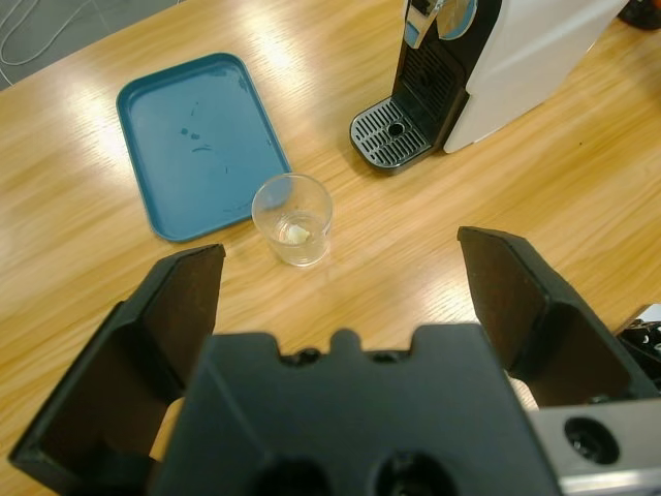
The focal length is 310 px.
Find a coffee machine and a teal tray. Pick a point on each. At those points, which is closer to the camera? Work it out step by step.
Coffee machine: pixel (506, 62), depth ≈ 26.0 cm
Teal tray: pixel (197, 135), depth ≈ 38.5 cm
Comparison: 26.0 < 38.5
Closer to the camera: coffee machine
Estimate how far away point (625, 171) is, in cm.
38.2
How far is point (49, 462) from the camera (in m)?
0.05
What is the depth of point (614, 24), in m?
0.45
